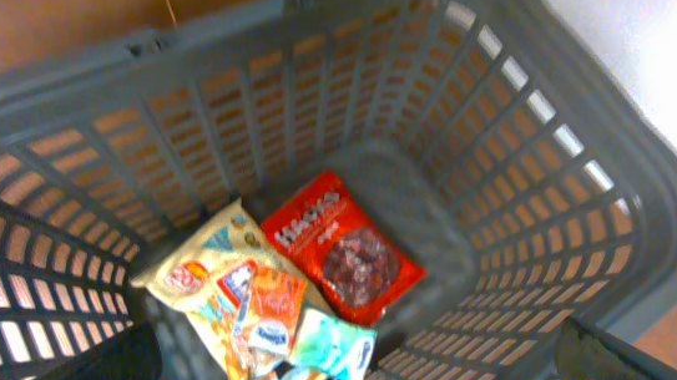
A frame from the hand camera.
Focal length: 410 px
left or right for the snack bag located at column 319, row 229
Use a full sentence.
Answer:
The side of the gripper that the snack bag located at column 319, row 229 is on is the left.
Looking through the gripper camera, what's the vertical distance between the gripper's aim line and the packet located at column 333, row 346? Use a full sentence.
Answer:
In the wrist camera image, the vertical offset of the packet located at column 333, row 346 from the gripper's pointing line is 216 millimeters down.
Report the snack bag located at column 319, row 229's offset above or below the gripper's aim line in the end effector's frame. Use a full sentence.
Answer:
The up/down offset of the snack bag located at column 319, row 229 from the tool axis, in the gripper's own frame, is 153 millimeters down.
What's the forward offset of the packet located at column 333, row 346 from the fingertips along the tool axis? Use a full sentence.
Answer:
In the gripper's forward direction, the gap from the tips to the packet located at column 333, row 346 measures 205 millimeters.
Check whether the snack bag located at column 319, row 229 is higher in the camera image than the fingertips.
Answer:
Yes.
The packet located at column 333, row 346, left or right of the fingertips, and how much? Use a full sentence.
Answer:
For the fingers to line up with the packet located at column 333, row 346, the hand should shift 26 millimeters to the left.
